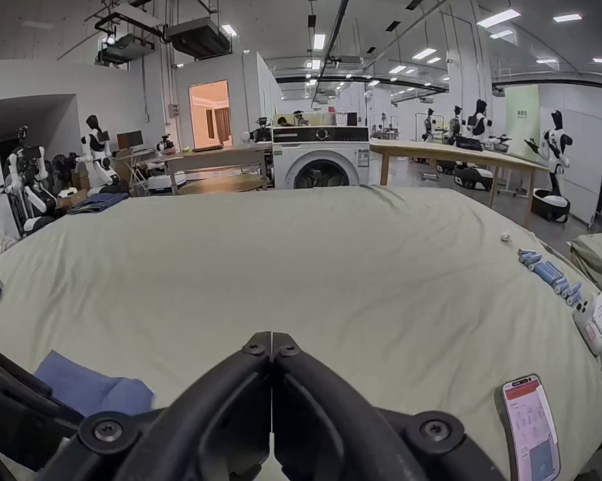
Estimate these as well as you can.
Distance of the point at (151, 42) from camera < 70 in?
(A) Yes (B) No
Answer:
(B)
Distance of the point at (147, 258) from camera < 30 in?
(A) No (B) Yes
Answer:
(B)
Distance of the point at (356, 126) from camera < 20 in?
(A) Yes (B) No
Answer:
(B)
